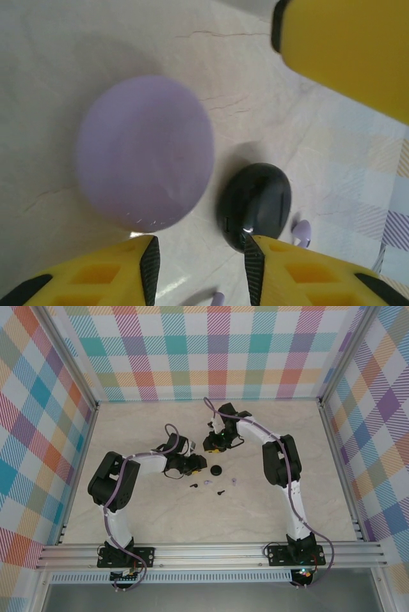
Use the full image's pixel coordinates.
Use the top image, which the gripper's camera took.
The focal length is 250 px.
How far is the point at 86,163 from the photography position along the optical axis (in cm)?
7.9

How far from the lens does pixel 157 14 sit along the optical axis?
3.40 inches

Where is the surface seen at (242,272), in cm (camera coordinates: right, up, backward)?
(2.4, -7.6, -15.9)

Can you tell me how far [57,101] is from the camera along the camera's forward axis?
7.0 cm

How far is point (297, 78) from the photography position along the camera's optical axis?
0.162 meters

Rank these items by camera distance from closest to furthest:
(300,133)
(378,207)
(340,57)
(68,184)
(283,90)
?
(340,57), (68,184), (283,90), (300,133), (378,207)

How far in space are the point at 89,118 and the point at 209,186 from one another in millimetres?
65

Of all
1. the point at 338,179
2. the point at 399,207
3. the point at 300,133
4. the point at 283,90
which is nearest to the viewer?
the point at 283,90

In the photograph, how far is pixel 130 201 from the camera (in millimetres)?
88

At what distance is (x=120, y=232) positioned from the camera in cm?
9.2

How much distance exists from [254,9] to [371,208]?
0.415 m

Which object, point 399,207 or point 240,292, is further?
point 399,207

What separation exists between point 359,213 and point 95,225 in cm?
38.5

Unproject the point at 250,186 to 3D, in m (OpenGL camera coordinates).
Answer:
(0.022, -0.016, -0.121)

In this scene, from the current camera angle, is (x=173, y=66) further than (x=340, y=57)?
Yes

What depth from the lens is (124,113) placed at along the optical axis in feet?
0.278

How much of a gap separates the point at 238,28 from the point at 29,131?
95 millimetres

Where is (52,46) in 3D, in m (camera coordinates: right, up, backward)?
(-0.041, 0.029, -0.067)

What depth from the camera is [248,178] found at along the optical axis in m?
0.122

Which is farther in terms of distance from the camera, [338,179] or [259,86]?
[338,179]

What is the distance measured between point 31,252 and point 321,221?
0.807 ft

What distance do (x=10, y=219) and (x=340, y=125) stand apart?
0.818 feet

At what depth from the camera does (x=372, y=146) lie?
0.339 metres
